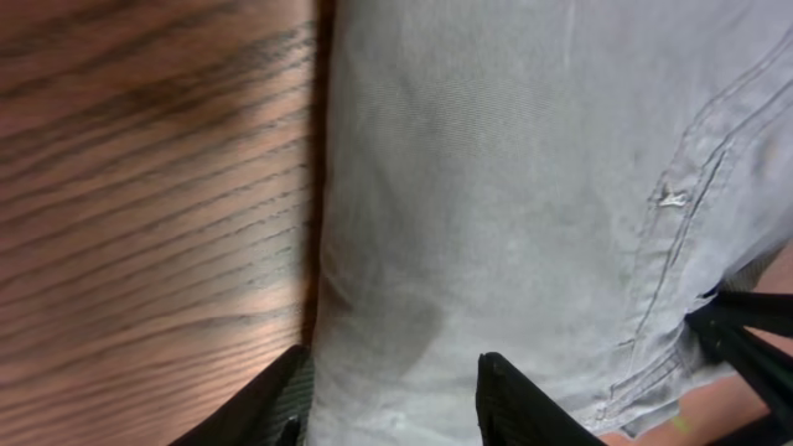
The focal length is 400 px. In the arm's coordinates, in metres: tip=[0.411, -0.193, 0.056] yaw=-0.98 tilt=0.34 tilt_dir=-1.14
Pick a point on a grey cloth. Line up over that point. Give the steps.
Grey cloth: at (560, 153)
Going straight down, the gripper lands at: (344, 247)
Gap right in the image ≈ 0.080 m
Gap up in the image ≈ 0.028 m
Image right, in the arm's axes = (cos(yaw), sin(yaw)) = (cos(-0.98), sin(-0.98)) = (0.557, -0.830)
Image up, in the arm's axes = (-sin(yaw), cos(yaw)) = (0.830, 0.557)
Move = gap right · image right + gap up · image up = 0.080 · (0.557, -0.830) + 0.028 · (0.830, 0.557) = (0.068, -0.051) m
Target = tip + move = (0.411, -0.193) + (0.068, -0.051) = (0.479, -0.244) m
Length of the move = √(0.068² + (-0.051)²) = 0.085 m
Lined up before the move (within 0.02 m)? 0.085 ≥ 0.02, so no
